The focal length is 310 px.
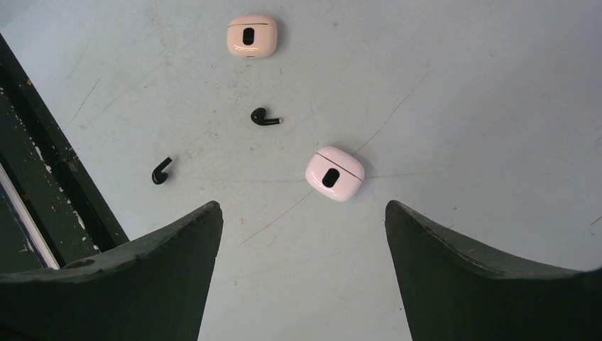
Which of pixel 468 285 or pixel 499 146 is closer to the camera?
pixel 468 285

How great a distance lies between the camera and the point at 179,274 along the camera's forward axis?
99mm

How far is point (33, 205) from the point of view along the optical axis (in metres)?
0.35

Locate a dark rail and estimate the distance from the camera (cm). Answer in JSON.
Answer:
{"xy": [50, 156], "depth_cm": 35.7}

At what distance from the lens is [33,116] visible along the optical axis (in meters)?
0.37

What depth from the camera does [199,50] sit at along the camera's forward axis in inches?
13.60

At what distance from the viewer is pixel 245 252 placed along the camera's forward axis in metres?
0.31

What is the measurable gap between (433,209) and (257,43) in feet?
0.80

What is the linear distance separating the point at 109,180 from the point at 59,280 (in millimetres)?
332

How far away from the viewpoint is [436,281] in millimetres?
91

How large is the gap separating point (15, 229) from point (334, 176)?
0.36 m

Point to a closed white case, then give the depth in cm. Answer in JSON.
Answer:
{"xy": [335, 172], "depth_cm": 28.8}

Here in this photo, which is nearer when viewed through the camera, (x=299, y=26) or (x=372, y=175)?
(x=372, y=175)

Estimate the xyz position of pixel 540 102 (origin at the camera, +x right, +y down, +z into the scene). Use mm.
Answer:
(231, -67, 295)

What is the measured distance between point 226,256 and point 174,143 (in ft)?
0.45

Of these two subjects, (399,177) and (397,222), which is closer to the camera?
(397,222)

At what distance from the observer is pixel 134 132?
13.55 inches

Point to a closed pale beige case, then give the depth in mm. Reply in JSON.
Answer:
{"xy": [251, 35], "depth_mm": 316}

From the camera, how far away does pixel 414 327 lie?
0.11m

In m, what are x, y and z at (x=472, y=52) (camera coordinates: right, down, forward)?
(0.172, -0.120, 0.308)
